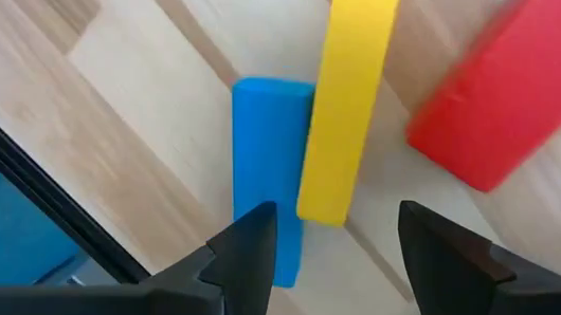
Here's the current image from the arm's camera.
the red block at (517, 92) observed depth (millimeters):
85
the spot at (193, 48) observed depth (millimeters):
114
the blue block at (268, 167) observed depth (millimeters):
110
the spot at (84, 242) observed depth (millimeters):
170
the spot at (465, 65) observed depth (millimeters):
90
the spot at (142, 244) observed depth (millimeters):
161
